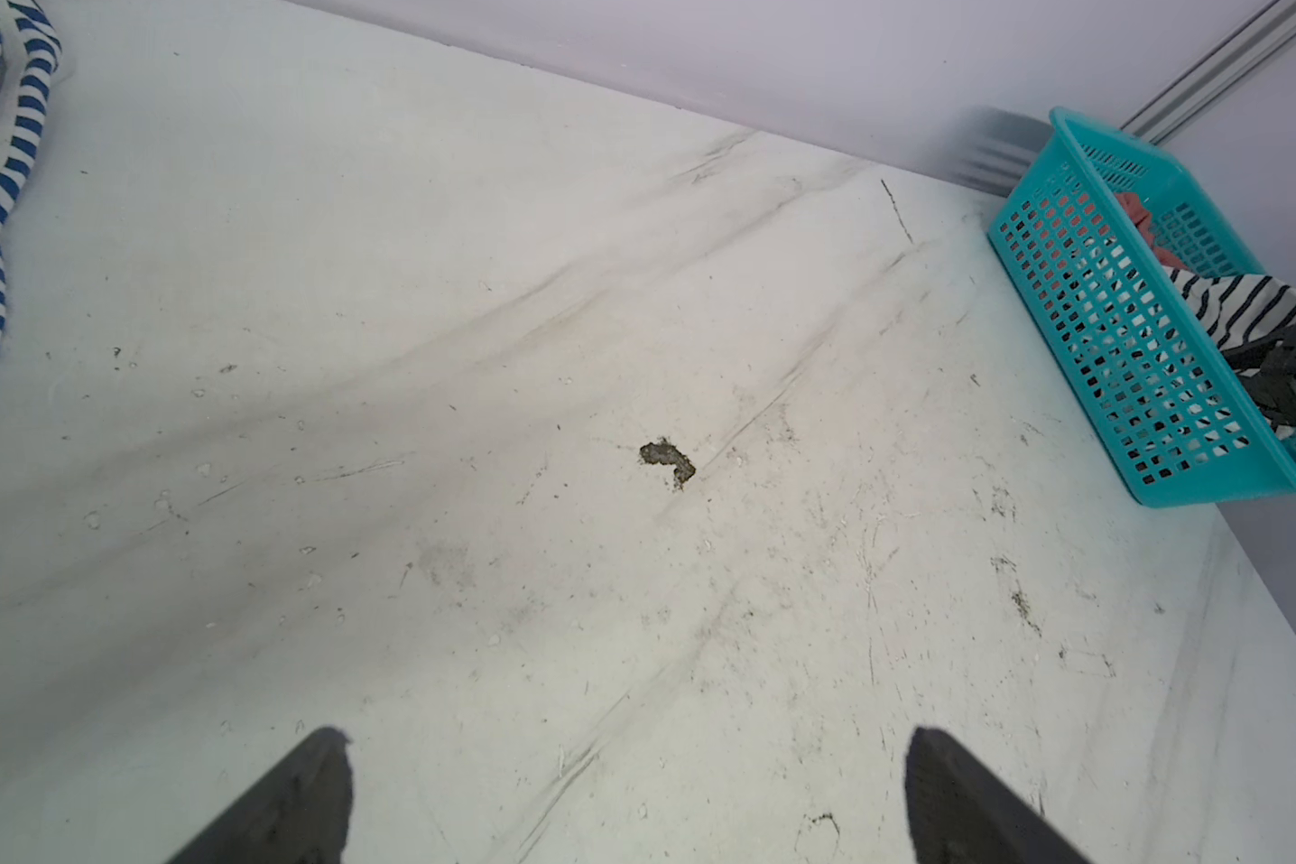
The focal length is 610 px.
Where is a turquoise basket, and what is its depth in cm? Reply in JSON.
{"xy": [1184, 432], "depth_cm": 46.2}
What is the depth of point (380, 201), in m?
0.307
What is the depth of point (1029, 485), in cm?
44.4
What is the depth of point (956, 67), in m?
0.535
